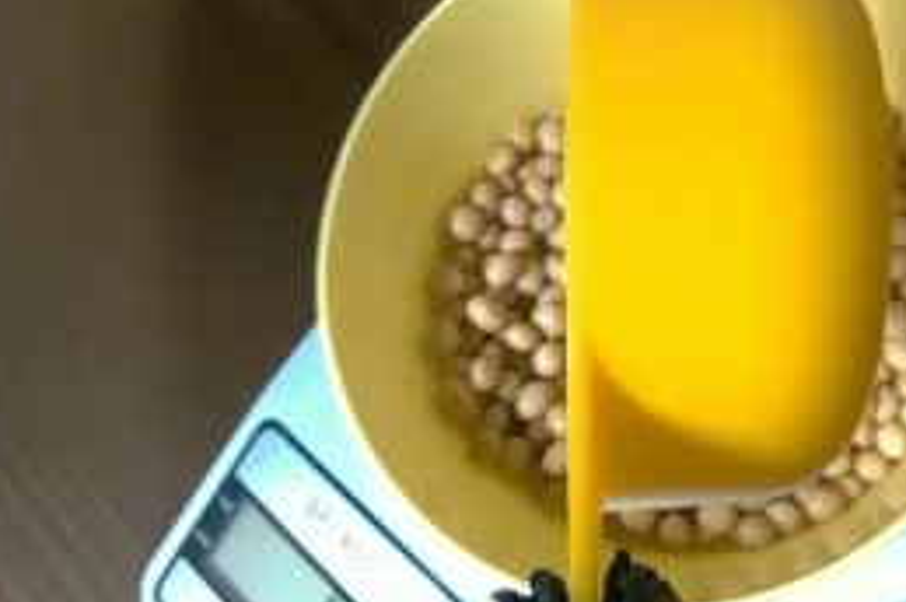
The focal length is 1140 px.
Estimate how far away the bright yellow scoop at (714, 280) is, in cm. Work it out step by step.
True span ≈ 2.8 cm
Opposite edges: (578, 280), (886, 280)
Span in the image = 886 − 578 = 308 px
Distance from the camera = focal length × true span / span in the image = 1140 × 2.8 / 308 = 10.4 cm
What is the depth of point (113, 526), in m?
0.30
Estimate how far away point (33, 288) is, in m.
0.34
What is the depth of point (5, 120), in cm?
35.8
